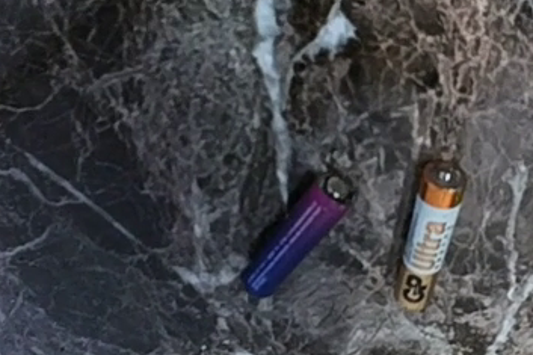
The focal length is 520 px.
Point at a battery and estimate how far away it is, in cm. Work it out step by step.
Location: (319, 210)
Endpoints: (281, 220), (312, 249)
Size in the image = √((312 - 281)² + (249 - 220)²) = 42 px
Actual size ≈ 1.0 cm
Distance from the camera = focal length · actual size / size in the image = 520 · 1.0 / 42 = 12.4 cm
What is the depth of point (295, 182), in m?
0.123
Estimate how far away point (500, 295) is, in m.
0.138
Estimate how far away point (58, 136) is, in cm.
12.6
